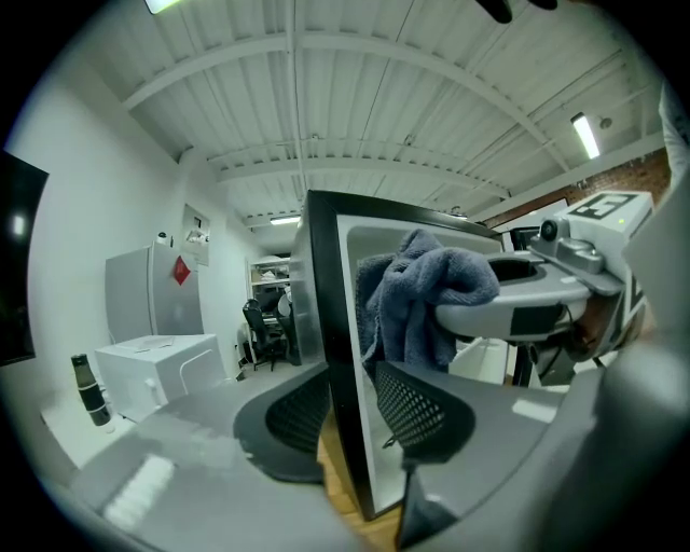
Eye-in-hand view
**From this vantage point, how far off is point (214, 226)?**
approx. 1.73 m

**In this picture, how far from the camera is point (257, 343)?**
approx. 2.26 m

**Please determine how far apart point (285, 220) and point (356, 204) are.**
approx. 3.23 m

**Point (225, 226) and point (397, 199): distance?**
approx. 3.31 m

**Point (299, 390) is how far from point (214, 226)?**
approx. 2.56 m

